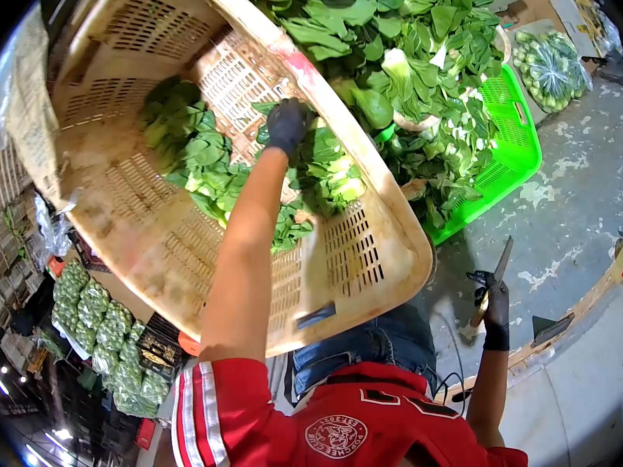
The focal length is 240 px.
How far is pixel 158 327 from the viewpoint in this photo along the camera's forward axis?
5.035ft

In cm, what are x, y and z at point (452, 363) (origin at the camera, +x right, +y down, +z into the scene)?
(41.3, 38.6, 54.3)

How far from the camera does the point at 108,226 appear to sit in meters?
0.356

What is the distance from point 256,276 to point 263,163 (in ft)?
0.622

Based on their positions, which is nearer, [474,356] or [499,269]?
[499,269]

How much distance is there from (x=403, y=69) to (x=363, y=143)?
30.6cm

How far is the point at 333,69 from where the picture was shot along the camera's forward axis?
37.5cm

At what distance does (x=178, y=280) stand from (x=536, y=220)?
113.2cm

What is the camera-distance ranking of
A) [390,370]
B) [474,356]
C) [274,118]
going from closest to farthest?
[390,370] < [274,118] < [474,356]

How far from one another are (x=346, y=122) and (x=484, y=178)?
971 mm

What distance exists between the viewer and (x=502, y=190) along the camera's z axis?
768 mm

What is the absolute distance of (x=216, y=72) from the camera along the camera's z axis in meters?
0.457

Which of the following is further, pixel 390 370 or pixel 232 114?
pixel 232 114

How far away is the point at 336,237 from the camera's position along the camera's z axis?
1.833 feet

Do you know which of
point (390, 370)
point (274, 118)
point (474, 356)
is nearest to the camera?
point (390, 370)

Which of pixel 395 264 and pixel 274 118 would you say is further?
pixel 274 118

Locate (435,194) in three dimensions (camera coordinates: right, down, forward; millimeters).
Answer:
(460, -145, 795)

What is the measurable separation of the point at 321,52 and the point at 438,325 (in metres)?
0.806

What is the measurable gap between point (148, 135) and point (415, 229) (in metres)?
0.654

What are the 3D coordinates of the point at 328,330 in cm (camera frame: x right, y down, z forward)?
(2.7, 16.6, 38.5)

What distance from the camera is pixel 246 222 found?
0.957 ft

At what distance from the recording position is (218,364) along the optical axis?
0.557 ft

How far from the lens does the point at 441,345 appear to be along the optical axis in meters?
0.621
